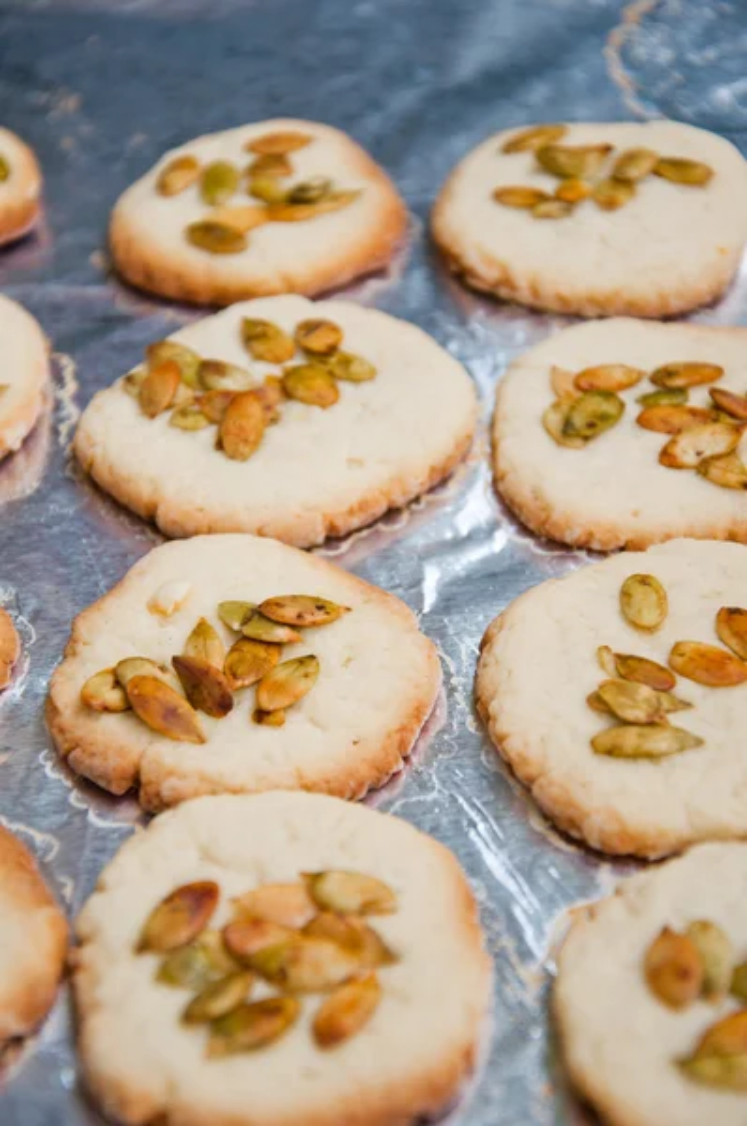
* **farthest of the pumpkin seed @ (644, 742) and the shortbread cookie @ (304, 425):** the shortbread cookie
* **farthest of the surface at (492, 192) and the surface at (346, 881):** the surface at (492, 192)
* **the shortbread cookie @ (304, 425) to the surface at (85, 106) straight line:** 10.6 centimetres
